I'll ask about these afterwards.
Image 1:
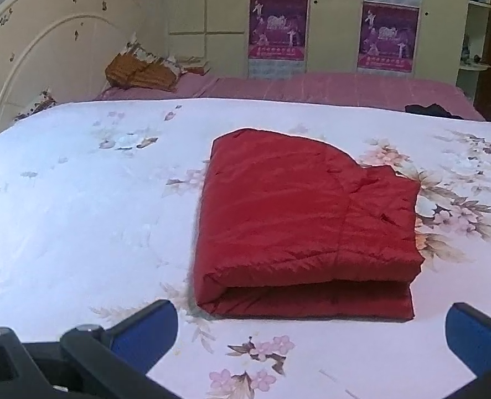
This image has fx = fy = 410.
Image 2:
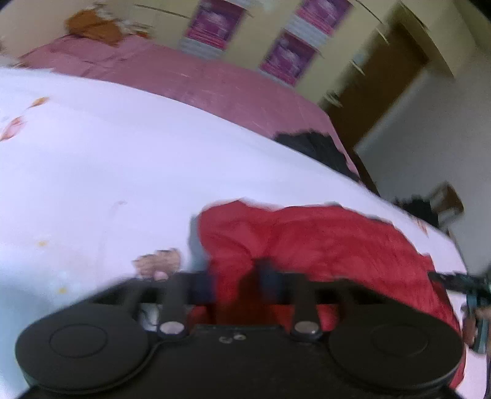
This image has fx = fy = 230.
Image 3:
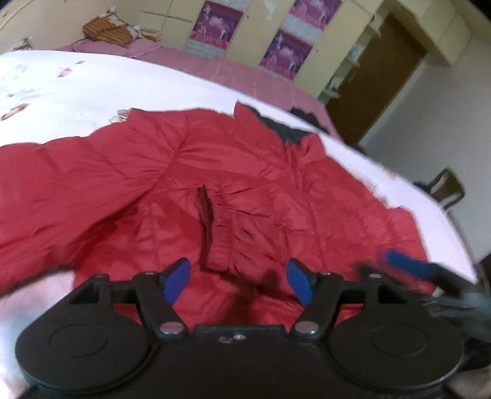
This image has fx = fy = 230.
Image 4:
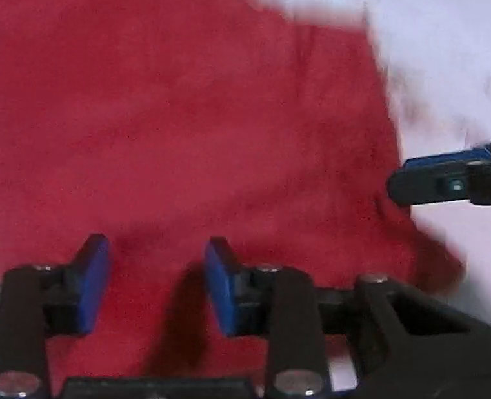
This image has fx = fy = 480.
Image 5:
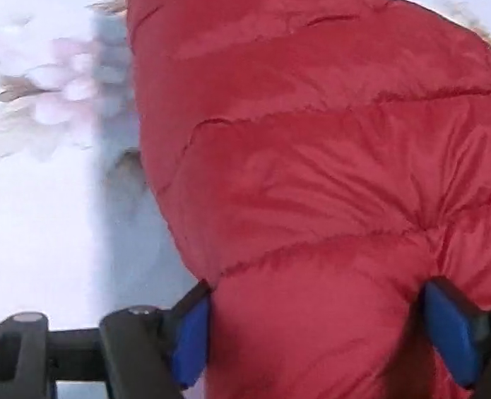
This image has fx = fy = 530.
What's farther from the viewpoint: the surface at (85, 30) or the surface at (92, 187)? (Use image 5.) My answer is the surface at (85, 30).
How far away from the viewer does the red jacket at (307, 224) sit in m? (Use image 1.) I'd estimate 0.39 m.
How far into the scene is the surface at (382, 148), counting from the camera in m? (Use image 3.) It's roughly 2.65 m from the lens.
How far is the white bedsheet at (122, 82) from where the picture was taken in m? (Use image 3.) It's 0.32 m away.
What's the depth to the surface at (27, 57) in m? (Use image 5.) Roughly 0.24 m.
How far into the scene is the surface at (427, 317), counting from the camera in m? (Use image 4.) It's roughly 0.09 m from the lens.
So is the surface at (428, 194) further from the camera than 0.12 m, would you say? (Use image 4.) yes
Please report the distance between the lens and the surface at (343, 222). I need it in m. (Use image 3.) The surface at (343, 222) sits about 0.31 m away.
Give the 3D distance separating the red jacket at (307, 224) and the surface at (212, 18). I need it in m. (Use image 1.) Estimated: 2.53 m.
